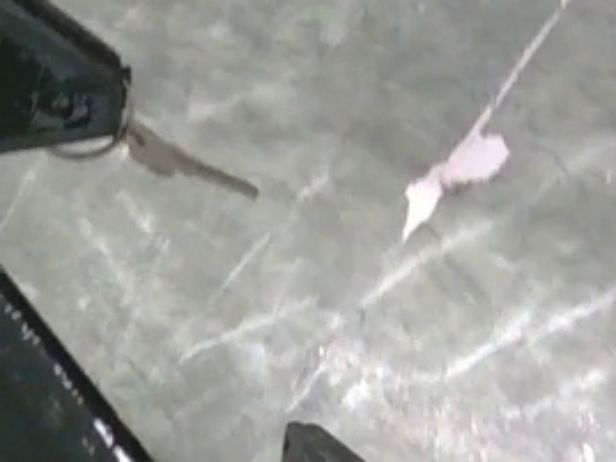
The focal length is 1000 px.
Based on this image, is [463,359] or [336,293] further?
[336,293]

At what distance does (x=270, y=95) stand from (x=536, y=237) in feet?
0.301

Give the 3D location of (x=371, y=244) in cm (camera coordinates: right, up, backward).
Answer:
(1.5, -0.4, -27.0)

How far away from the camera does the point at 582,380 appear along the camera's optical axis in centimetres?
23.3

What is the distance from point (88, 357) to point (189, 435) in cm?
5.2

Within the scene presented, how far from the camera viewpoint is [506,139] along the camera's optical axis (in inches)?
9.95

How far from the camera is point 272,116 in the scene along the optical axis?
0.970 ft

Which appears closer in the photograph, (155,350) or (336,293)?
(336,293)

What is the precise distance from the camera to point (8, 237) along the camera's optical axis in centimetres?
36.0

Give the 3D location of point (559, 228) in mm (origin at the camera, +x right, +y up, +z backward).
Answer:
(56, 0, -242)

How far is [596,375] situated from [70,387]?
0.570 feet

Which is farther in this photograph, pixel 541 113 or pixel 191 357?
pixel 191 357

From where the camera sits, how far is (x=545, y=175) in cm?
24.6

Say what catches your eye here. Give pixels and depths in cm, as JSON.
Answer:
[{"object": "key", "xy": [189, 164], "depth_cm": 31.0}]

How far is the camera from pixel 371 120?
0.904ft

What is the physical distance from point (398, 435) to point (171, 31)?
0.493 ft

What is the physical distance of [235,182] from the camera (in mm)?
299

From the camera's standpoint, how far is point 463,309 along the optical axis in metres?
0.252
